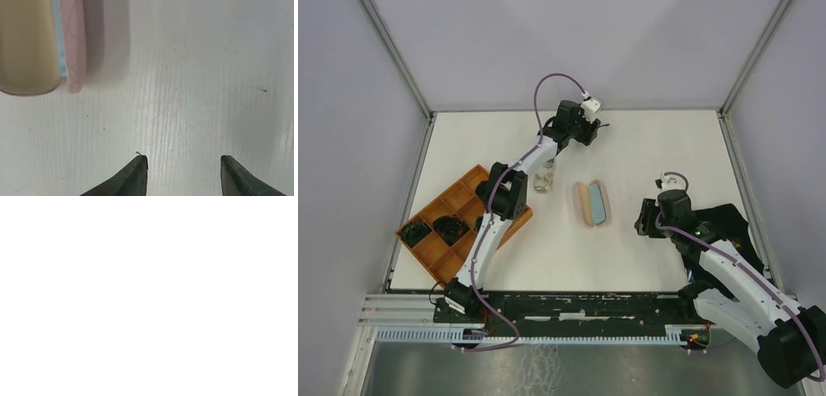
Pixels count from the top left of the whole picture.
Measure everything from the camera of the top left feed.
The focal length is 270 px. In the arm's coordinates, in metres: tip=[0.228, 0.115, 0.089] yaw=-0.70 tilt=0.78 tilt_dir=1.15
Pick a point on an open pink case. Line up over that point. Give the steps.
Open pink case: at (27, 38)
Going straight down, the gripper lands at: (210, 136)
Error right in the image ≈ -0.158 m
Error up in the image ≈ 0.083 m
Image right, in the arm's axes = (cos(yaw), sin(yaw)) = (cos(-0.70), sin(-0.70)) = (0.765, -0.644)
Image up, in the arm's axes = (-sin(yaw), cos(yaw)) = (0.644, 0.765)
Move = error right × image right + error up × image up = -0.158 × (0.765, -0.644) + 0.083 × (0.644, 0.765) = (-0.067, 0.165) m
Goal = tip + move = (0.228, 0.115) + (-0.067, 0.165) = (0.161, 0.280) m
Distance to move = √((-0.067)² + 0.165²) = 0.178 m
Already lined up (within 0.02 m)? 0.178 ≥ 0.02, so no
